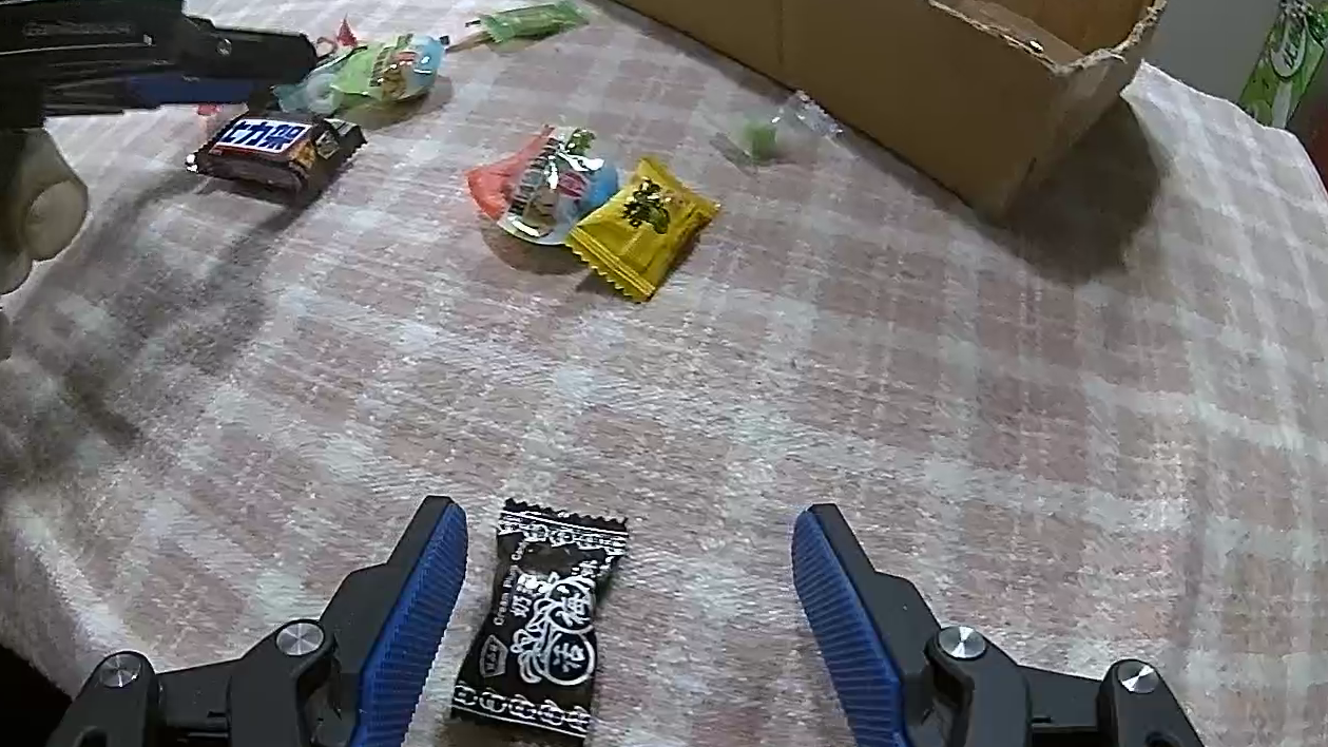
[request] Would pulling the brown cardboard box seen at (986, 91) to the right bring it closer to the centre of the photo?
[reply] no
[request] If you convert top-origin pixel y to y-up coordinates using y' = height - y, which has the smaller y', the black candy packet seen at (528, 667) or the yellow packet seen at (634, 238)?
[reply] the black candy packet
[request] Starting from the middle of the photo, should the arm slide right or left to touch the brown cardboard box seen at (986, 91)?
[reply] right
